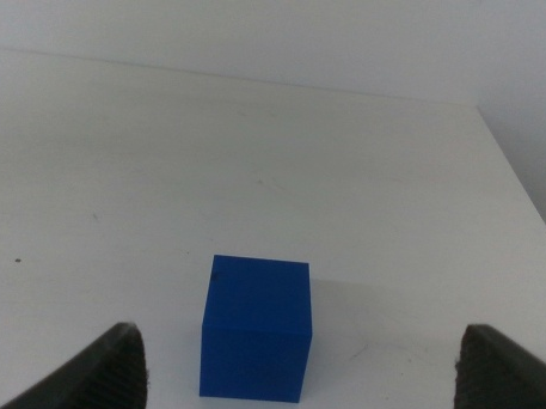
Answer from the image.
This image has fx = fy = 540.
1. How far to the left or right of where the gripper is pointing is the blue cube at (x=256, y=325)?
Roughly 1.4 centimeters left for the blue cube at (x=256, y=325).
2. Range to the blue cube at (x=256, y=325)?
Roughly 23.9 centimeters from the viewpoint.
